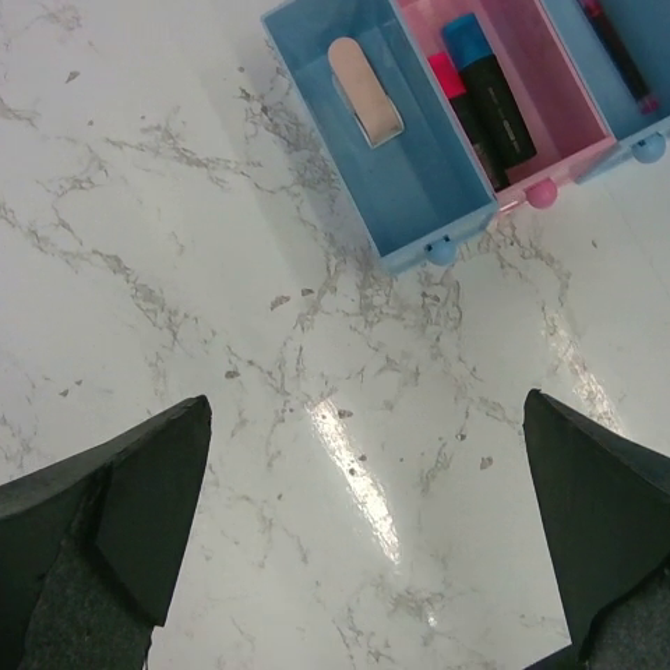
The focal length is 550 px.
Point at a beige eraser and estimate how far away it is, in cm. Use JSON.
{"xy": [366, 91], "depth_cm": 34.8}
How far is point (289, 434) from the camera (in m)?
0.389
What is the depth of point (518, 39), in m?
0.375
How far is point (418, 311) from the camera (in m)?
0.386
